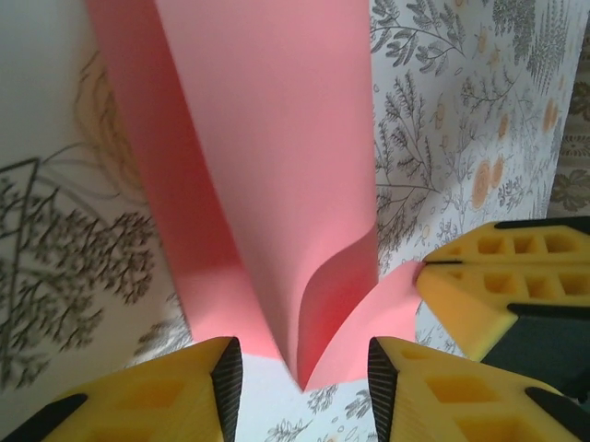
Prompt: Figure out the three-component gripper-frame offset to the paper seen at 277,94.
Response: 0.8 cm to the left / 5.9 cm up / 4.7 cm forward

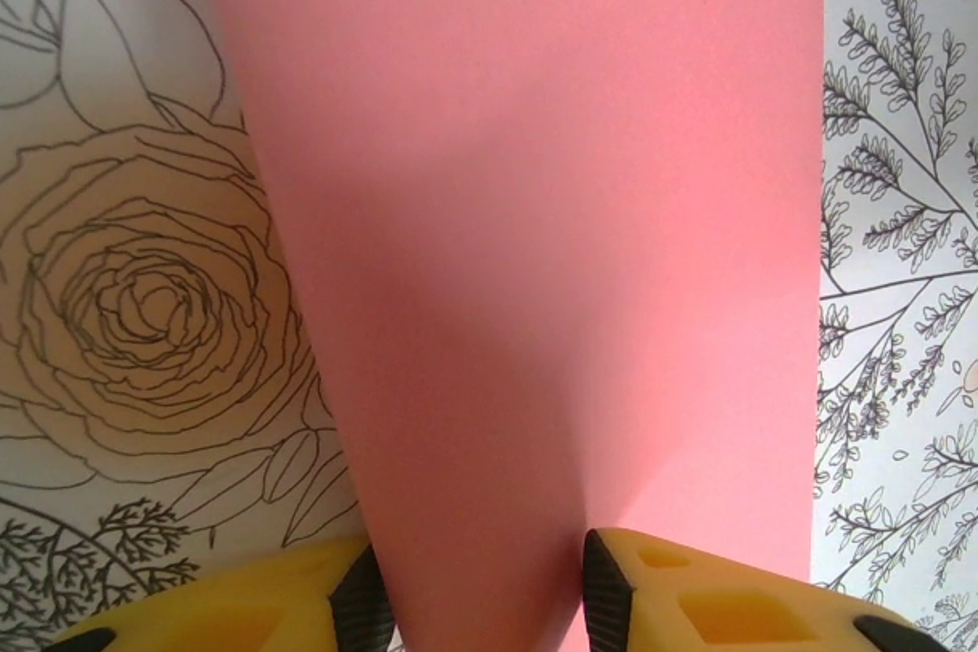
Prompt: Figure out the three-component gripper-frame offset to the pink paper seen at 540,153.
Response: 0.7 cm to the right / 5.7 cm up / 1.3 cm forward

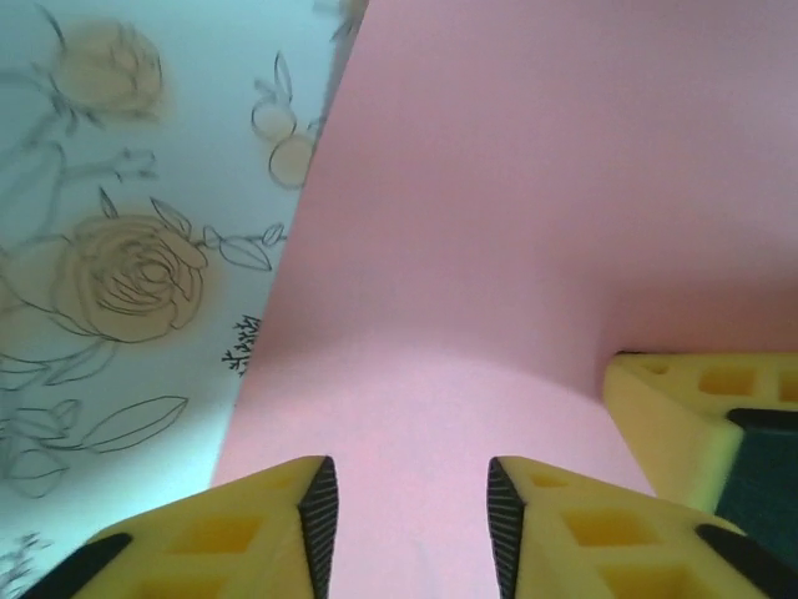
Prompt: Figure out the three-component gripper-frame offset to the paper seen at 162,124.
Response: 5.1 cm to the left / 6.1 cm up / 3.5 cm forward

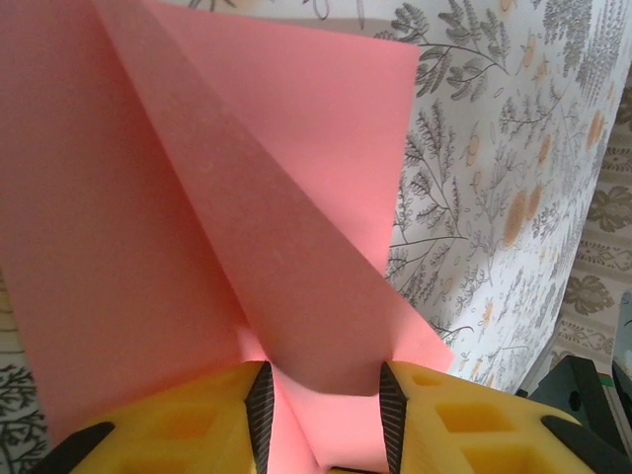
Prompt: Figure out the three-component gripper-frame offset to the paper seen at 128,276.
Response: 3.7 cm to the left / 3.4 cm up / 0.9 cm back

